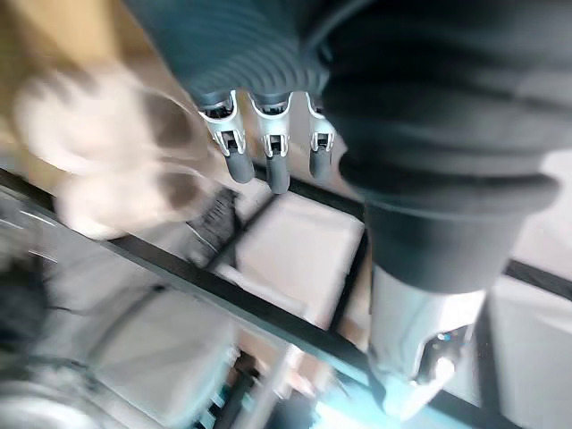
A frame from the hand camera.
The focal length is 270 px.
Prompt: Where along the depth axis is the surface at (x=494, y=272), counting from the camera? A rough figure will do.
Response: 6 centimetres

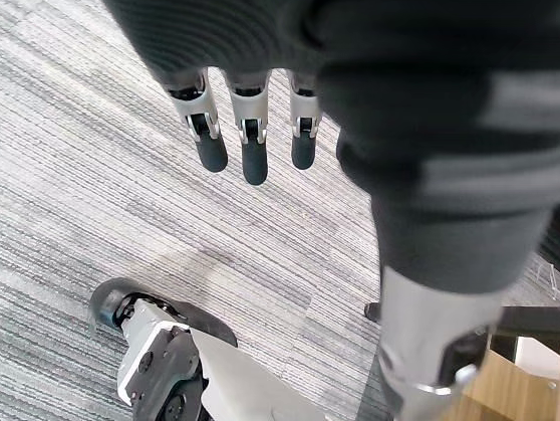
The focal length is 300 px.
Prompt: Where along the depth axis is the surface at (x=424, y=191), counting from the camera? A rough figure will do.
Response: 5 centimetres

